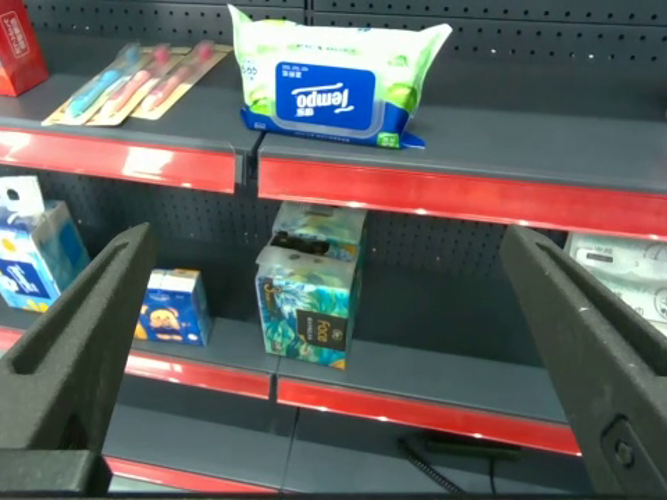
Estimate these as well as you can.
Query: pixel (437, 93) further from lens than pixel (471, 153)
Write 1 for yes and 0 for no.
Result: 1
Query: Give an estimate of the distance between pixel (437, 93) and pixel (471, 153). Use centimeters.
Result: 14.4
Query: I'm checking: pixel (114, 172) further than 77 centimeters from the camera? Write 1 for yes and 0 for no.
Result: 0
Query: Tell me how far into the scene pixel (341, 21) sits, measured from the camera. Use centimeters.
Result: 63.5
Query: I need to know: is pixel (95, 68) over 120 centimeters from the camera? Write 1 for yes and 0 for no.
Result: 0
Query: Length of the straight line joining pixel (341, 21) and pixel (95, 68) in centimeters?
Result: 33.3
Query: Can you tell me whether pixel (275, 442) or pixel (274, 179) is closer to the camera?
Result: pixel (274, 179)
